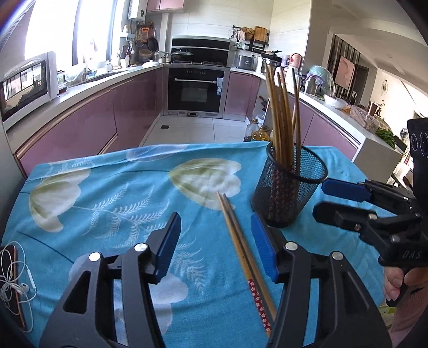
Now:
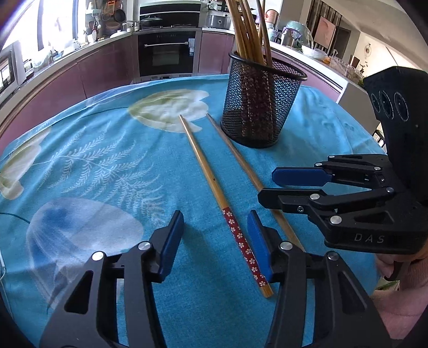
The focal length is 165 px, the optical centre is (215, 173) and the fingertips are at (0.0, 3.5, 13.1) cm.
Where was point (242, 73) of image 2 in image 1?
[276, 173]
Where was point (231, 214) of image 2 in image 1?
[253, 283]
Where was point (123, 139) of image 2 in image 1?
[167, 208]
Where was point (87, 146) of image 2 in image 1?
[132, 207]
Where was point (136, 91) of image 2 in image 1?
[176, 155]
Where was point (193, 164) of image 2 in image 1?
[228, 242]
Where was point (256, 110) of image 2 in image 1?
[282, 199]
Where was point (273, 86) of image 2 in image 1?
[298, 185]
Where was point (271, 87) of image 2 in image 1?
[297, 187]
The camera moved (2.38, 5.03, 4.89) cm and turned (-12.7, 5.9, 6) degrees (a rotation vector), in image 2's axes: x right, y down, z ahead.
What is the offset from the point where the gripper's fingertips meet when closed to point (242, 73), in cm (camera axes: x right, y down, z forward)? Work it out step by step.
In image 1: (276, 173)
Lens distortion: too large to triangulate
Estimated depth ~ 13.8 cm
Right of the camera ~ 2.6 cm
Down from the camera ~ -9.7 cm
From the fingertips = (right, down, depth) - fingertips = (2.6, -9.7, 13.8) - (0.0, 3.5, 13.1) = (2.6, -13.2, 0.7) cm
If I closed now, would that point be between the fingertips? no
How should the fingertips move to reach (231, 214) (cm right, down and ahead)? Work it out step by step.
In image 1: (253, 283)
Lens distortion: too large to triangulate
Estimated depth ~ 13.1 cm
Right of the camera = (x - centre x) * depth / focal length = (231 - 215) * 13.1 / 165 = 1.3 cm
Down from the camera = (y - centre y) * depth / focal length = (214 - 173) * 13.1 / 165 = 3.3 cm
From the fingertips = (right, down, depth) - fingertips = (1.3, 3.3, 13.1) - (0.0, 3.5, 13.1) = (1.3, -0.2, 0.0) cm
If I closed now, would that point be between the fingertips? yes
